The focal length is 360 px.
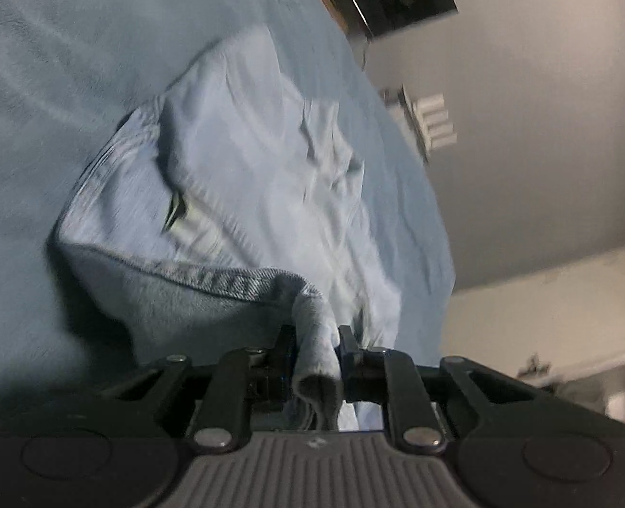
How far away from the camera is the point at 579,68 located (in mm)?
1338

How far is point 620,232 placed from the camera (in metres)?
2.065

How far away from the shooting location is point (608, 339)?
1759 millimetres

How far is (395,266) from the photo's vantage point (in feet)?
2.440

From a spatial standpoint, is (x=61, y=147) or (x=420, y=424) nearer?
(x=420, y=424)

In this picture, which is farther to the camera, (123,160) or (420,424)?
(123,160)

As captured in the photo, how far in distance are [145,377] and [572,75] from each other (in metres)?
2.205

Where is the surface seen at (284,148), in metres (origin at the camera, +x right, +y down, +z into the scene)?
(-0.034, -0.125, 0.411)

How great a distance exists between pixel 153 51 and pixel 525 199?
2366 millimetres

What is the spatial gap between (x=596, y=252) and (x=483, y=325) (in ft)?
3.903

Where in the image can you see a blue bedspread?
(22, 73)

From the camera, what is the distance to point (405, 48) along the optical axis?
149.7 cm

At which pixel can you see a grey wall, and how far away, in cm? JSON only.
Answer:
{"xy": [547, 121], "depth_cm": 162.1}

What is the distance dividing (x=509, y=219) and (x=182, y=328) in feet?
8.115

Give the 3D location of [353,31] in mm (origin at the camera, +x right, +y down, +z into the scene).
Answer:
(192, -1058, 1455)

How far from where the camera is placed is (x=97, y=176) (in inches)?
7.36

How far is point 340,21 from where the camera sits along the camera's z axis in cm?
135.4

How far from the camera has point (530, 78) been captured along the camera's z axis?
4.834ft

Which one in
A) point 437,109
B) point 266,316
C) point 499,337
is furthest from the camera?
point 499,337
